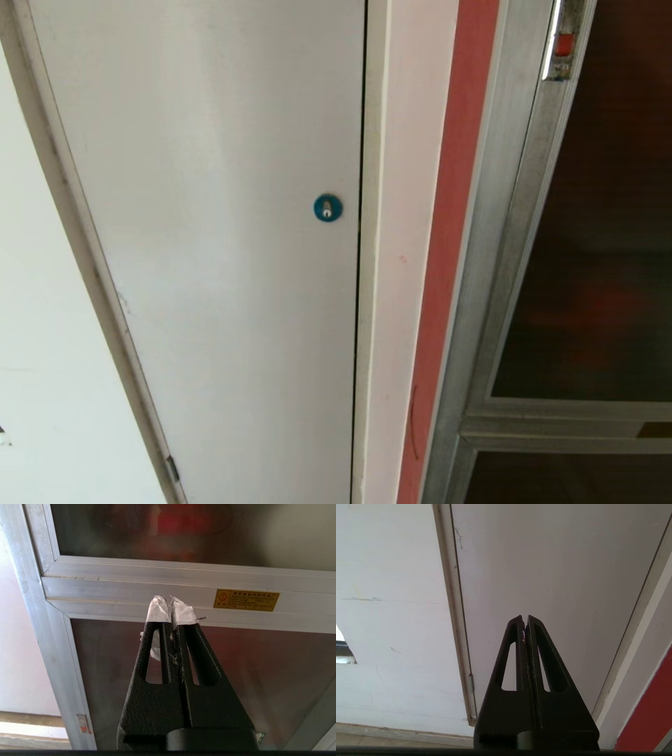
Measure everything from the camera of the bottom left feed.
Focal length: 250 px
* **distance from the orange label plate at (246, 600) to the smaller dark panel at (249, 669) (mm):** 161
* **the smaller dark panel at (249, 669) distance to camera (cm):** 46.5
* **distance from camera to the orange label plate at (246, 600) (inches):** 14.5
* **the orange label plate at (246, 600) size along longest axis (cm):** 9.1
